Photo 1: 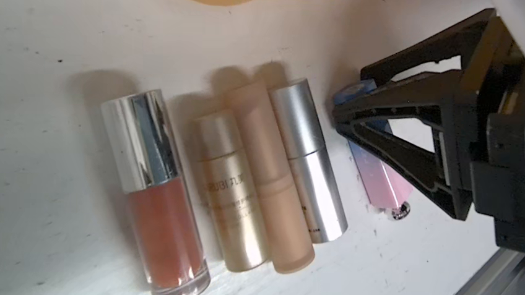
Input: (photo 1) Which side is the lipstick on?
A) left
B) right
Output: B
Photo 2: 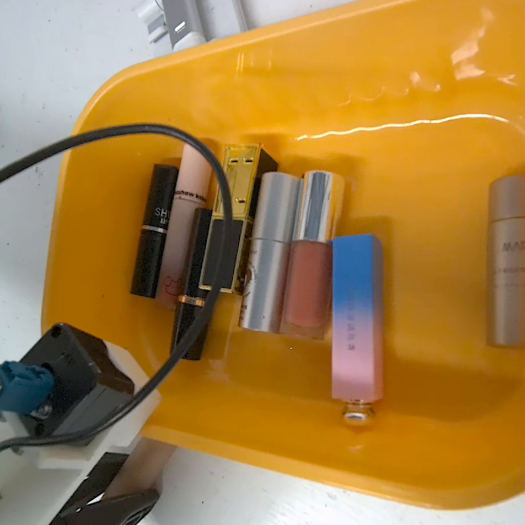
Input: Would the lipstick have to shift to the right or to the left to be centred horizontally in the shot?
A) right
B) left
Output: B
